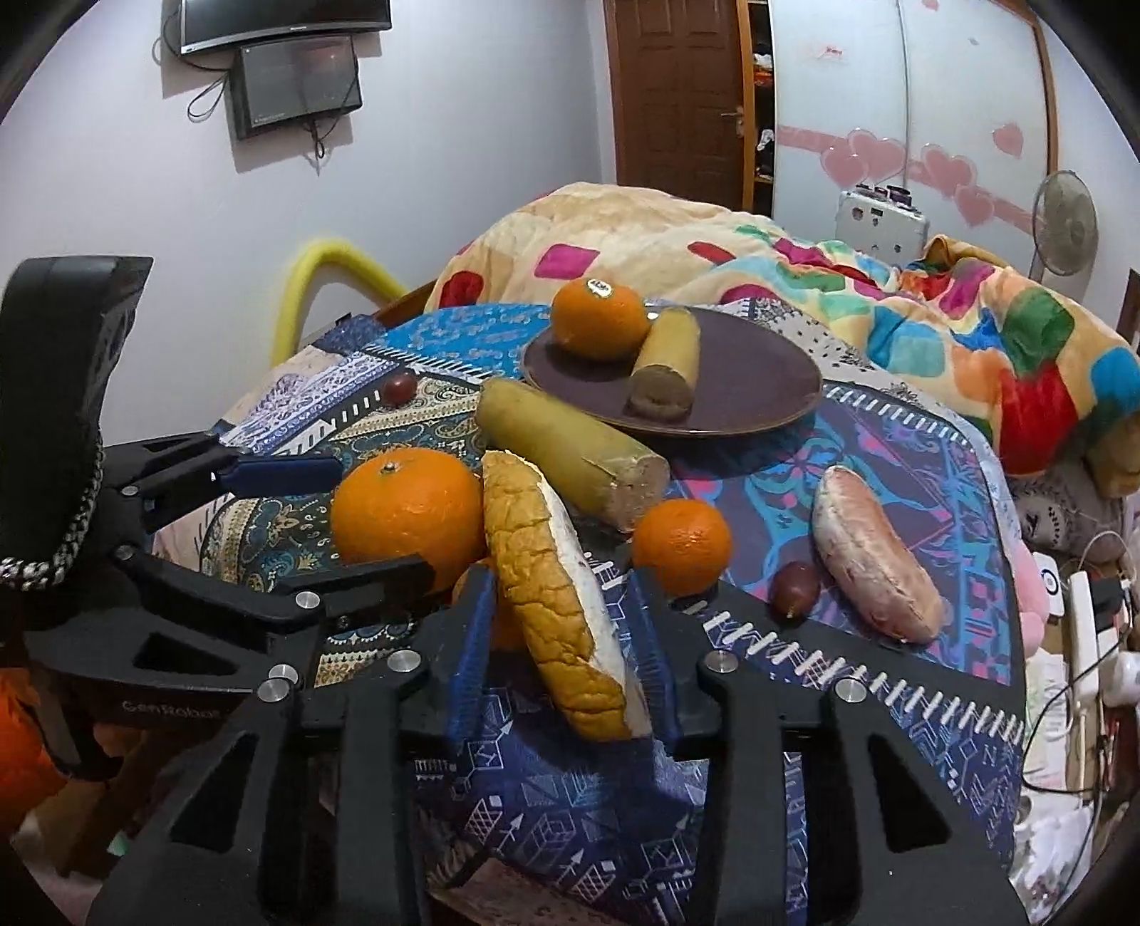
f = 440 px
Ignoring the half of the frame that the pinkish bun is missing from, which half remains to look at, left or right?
right
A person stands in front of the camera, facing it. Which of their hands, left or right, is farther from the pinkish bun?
right
